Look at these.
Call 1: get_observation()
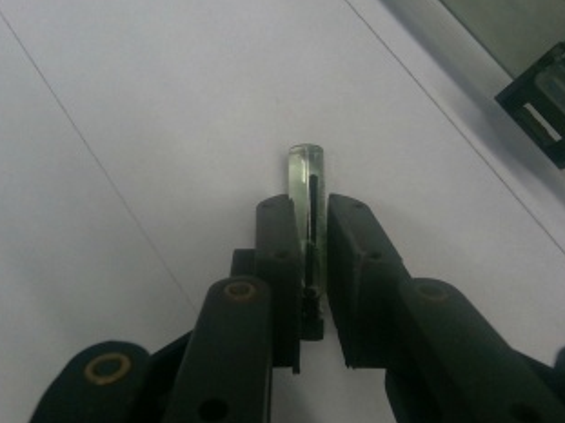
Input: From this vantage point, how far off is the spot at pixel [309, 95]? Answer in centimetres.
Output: 12.0
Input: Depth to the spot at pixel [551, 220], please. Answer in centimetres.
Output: 11.2
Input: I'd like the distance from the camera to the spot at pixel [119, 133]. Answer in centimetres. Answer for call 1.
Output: 11.9
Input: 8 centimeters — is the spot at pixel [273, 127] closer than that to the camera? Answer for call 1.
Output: No
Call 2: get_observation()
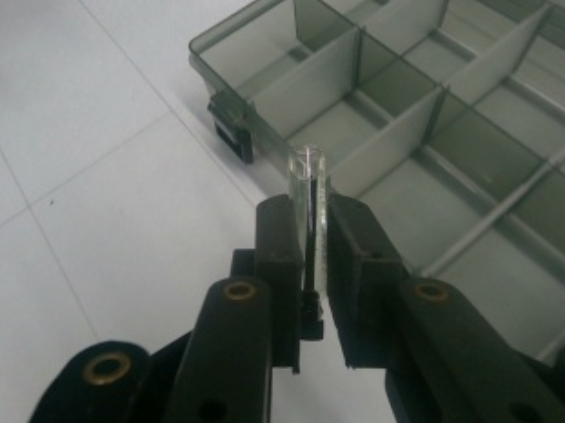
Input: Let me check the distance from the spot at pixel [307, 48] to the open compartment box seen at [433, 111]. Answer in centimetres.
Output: 9.2
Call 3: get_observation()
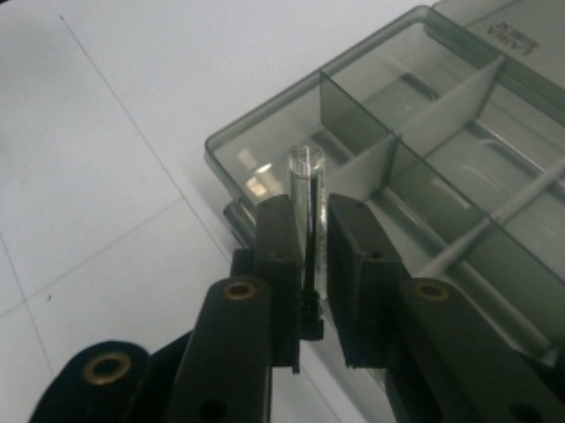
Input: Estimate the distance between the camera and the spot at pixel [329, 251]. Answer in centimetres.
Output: 9.2
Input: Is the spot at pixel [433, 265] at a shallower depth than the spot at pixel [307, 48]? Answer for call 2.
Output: Yes
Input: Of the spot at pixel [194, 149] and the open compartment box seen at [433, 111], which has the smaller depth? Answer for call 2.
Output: open compartment box seen at [433, 111]
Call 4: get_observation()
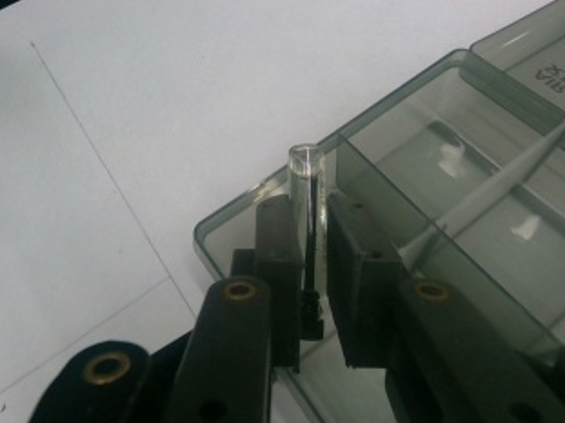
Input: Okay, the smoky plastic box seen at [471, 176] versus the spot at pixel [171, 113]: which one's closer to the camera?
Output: smoky plastic box seen at [471, 176]
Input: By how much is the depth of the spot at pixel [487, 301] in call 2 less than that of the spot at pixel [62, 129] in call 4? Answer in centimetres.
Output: 5.1
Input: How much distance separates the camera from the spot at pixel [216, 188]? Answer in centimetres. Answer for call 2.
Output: 19.7
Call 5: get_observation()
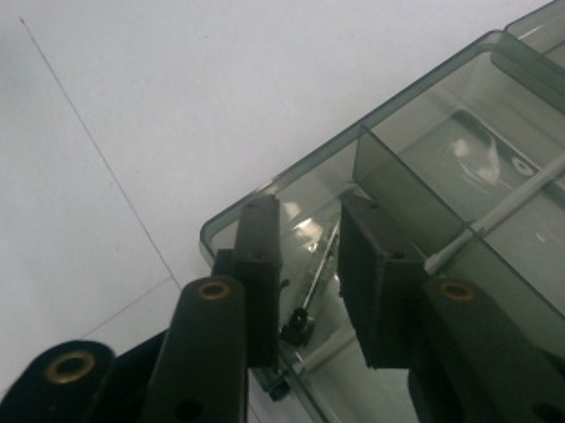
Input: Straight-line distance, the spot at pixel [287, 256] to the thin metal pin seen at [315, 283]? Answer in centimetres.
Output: 1.6
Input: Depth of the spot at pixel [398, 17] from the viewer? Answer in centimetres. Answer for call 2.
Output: 19.0
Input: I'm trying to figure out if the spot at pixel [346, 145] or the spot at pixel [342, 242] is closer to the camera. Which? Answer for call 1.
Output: spot at pixel [342, 242]
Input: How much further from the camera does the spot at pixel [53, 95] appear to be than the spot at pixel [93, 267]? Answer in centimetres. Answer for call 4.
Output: 5.1
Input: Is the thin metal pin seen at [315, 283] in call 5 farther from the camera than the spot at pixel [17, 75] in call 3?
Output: No
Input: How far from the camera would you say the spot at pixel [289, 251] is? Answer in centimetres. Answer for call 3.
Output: 7.8
